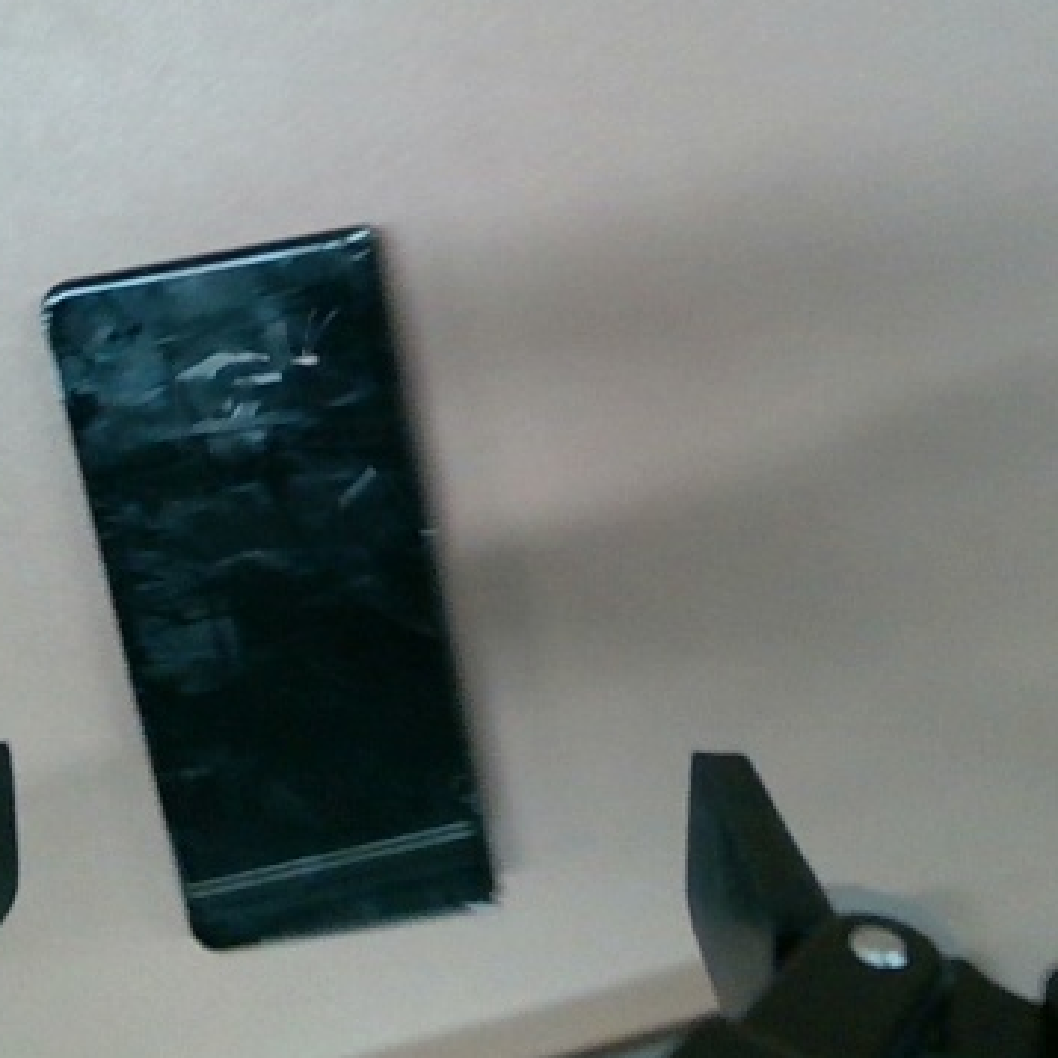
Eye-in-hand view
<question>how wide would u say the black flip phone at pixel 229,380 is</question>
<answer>7 cm</answer>
